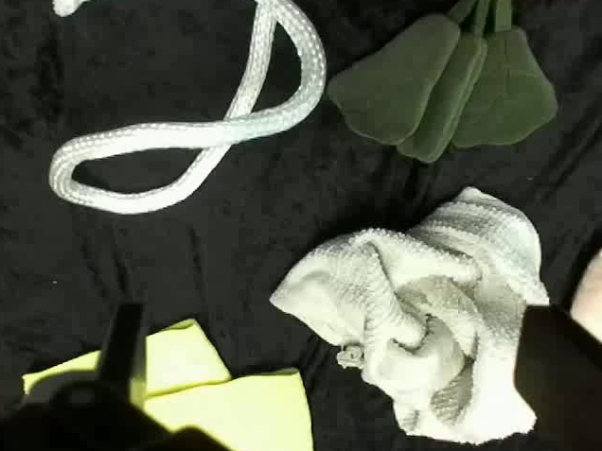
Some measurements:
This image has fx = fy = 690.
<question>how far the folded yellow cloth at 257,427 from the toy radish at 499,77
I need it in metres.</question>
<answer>0.322 m</answer>
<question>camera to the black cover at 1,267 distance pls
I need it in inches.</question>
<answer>19.1 in</answer>
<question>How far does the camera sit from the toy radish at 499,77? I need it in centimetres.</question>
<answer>44.1 cm</answer>
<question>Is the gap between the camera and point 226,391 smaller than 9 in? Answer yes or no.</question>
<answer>No</answer>
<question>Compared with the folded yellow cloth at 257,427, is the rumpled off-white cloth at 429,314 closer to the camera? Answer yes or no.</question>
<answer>Yes</answer>
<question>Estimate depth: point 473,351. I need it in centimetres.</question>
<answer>45.8 cm</answer>
